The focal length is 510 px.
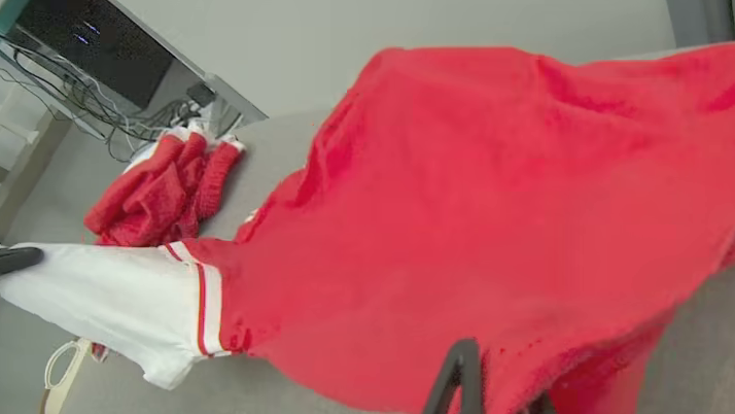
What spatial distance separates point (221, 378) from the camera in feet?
1.40

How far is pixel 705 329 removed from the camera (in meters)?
0.19

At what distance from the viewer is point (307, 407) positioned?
34.7cm

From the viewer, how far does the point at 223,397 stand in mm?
411
